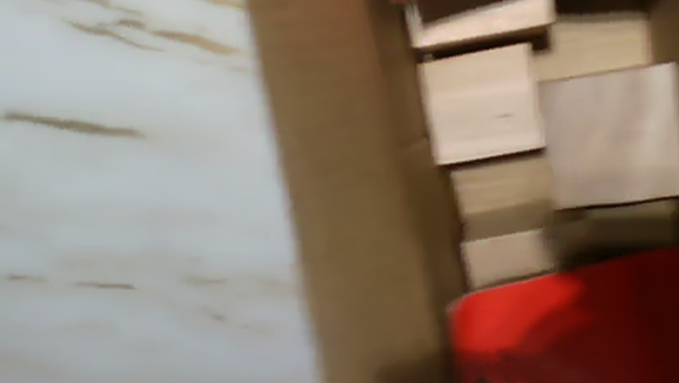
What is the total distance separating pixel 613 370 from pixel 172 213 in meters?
0.274

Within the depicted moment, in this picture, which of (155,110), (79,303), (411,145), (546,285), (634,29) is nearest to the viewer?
(546,285)

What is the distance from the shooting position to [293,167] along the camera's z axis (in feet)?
0.748

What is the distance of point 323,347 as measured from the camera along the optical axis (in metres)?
0.234

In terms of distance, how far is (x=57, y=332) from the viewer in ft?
1.554

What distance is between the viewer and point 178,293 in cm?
45.3

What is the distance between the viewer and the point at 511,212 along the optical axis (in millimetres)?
384

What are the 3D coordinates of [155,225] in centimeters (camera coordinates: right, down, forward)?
(-10.8, 2.0, 44.9)

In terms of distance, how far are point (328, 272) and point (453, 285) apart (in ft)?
0.341

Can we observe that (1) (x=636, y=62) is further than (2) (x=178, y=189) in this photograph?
No

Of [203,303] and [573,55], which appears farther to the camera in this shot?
[203,303]

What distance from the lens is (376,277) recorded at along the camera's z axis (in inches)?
10.08

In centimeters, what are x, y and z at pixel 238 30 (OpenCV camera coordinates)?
(-5.5, -8.8, 42.1)

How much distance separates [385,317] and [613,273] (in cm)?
8.2

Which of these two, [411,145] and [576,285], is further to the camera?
[411,145]

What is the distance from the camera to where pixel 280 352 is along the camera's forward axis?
0.445 meters

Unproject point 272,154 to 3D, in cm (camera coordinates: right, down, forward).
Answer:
(-3.8, -2.1, 42.7)

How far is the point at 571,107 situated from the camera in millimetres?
328

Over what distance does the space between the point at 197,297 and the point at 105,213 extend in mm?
73

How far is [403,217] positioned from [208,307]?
21.0cm

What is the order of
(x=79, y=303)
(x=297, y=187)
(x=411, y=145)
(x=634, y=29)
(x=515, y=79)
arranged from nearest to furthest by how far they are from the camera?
(x=297, y=187) < (x=411, y=145) < (x=515, y=79) < (x=634, y=29) < (x=79, y=303)

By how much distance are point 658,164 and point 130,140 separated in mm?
287

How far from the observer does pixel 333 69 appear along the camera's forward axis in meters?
0.248
